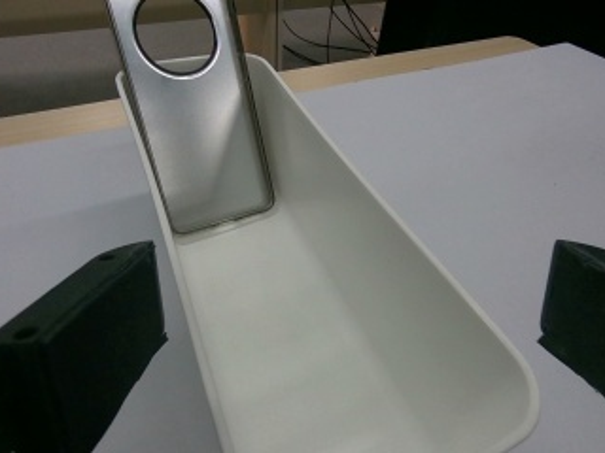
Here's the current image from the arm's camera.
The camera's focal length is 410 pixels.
Give the depth of pixel [278, 150] relative to the camera. Measure in cm. Number only. Answer: 29
Can you tell how far pixel [509, 227] is from the camera (cm)? Number only. Answer: 32
Distance of pixel [42, 208] from the lens (cm)? Number only. Answer: 31
i need the depth for pixel [534, 170]
Measure in cm. Number only. Answer: 38
